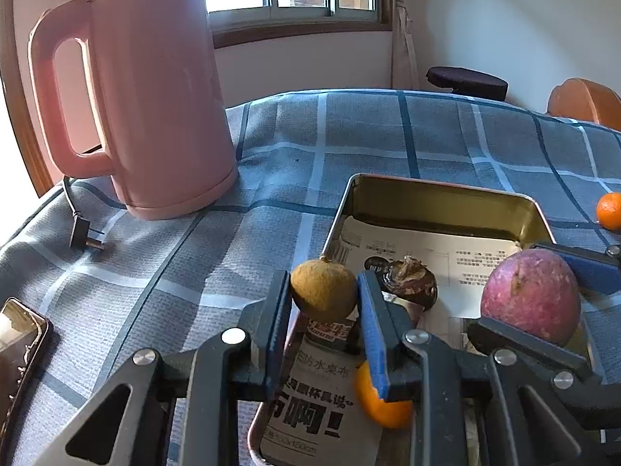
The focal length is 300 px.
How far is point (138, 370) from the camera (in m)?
0.059
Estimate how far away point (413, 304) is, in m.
0.145
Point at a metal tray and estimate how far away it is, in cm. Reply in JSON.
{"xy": [444, 202], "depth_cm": 21.7}
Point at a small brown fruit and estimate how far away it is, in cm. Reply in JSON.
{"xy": [323, 290], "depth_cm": 10.5}
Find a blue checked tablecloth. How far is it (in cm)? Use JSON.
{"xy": [367, 138], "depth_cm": 33.8}
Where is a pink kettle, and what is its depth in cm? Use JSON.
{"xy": [147, 85], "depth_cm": 20.4}
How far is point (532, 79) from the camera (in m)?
1.829
